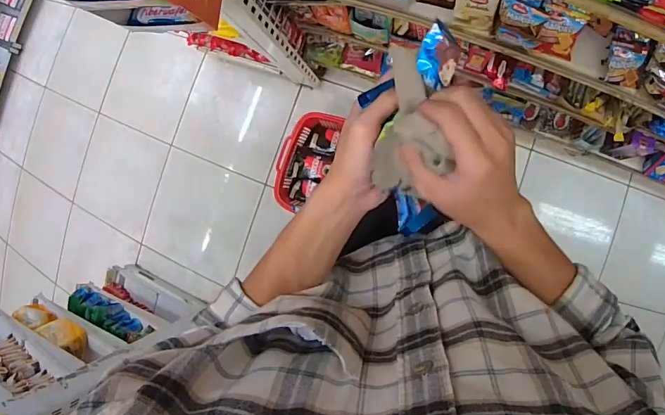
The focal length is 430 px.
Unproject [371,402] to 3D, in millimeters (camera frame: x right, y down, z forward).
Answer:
(23, 123, 250)

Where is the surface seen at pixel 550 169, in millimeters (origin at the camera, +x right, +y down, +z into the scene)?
(658, -95, 1194)

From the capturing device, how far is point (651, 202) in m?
1.137

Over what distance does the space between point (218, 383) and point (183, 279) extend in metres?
1.168

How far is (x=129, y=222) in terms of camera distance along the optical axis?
1.414 m

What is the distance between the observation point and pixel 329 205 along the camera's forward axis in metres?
0.370

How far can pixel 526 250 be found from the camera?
0.343 m

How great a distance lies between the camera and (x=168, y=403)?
0.219 m

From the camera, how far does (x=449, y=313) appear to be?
1.065 feet

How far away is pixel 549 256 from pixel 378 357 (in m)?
0.175

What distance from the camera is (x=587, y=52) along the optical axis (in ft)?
2.154

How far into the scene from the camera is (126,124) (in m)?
1.411

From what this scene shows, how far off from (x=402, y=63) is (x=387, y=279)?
0.701ft

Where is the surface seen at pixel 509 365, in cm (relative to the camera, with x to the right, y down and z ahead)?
(11.6, 11.1, 26.1)

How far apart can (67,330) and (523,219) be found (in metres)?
0.981

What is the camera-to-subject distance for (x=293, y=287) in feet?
1.289
